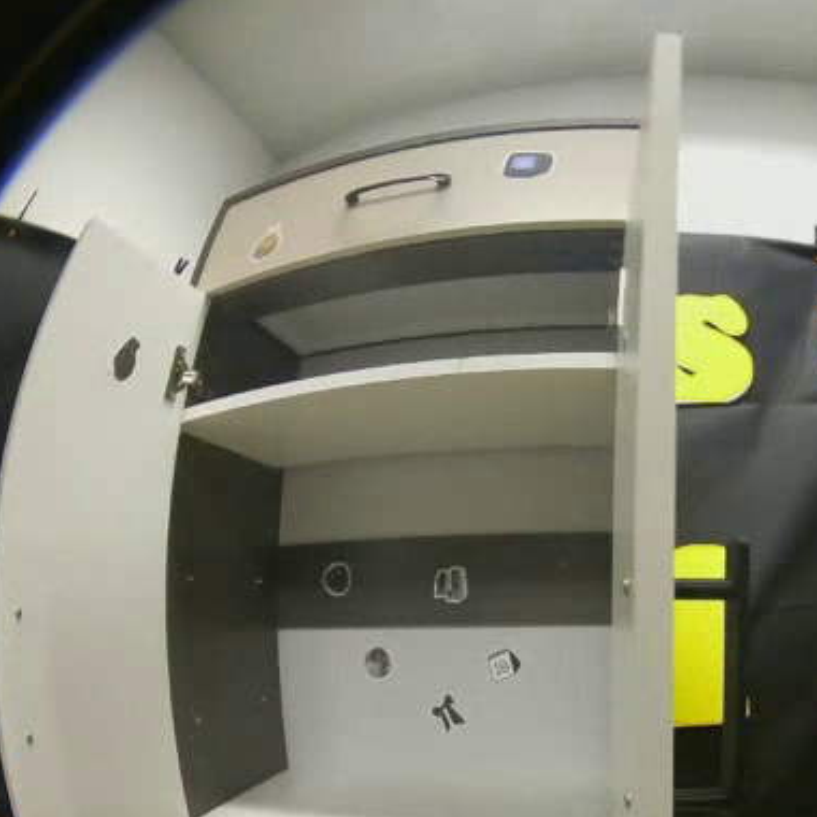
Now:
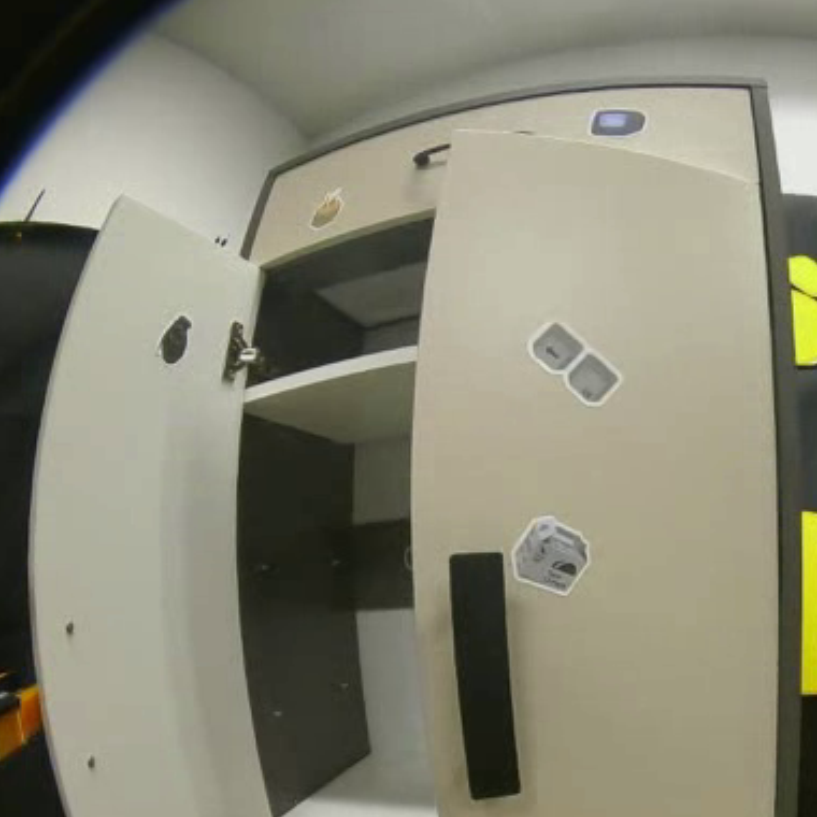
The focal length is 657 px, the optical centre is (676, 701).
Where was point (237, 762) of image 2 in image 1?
[158, 763]
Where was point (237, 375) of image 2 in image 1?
[178, 395]
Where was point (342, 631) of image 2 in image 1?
[264, 647]
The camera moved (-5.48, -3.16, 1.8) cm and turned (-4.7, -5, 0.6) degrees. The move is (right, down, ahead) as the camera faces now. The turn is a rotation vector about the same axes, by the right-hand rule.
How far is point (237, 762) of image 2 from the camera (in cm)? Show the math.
Same point in image 1: (158, 763)
Lens distortion: too large to triangulate
Depth by eye ≈ 48.9 cm
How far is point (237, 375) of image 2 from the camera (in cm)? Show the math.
Same point in image 1: (178, 395)
Lens distortion: too large to triangulate
Depth by eye ≈ 41.7 cm
